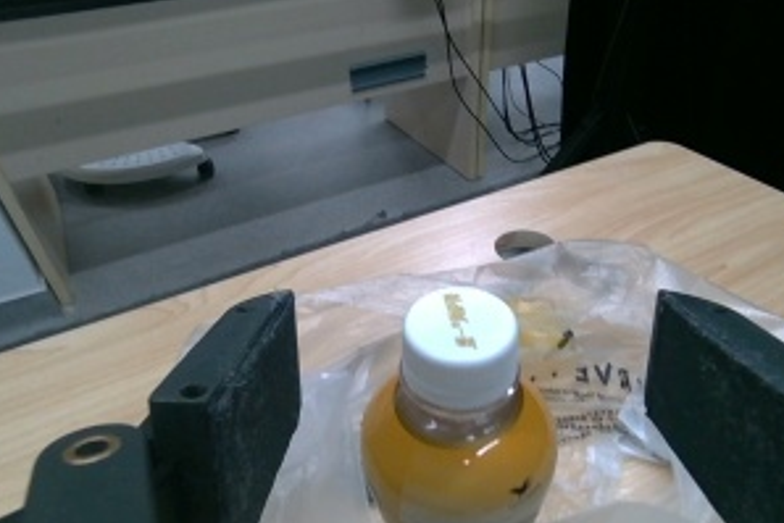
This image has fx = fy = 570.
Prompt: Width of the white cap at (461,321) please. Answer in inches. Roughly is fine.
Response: 1 inch

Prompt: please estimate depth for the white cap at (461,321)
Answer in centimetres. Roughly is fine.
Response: 14 centimetres

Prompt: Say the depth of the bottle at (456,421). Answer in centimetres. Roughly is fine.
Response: 15 centimetres

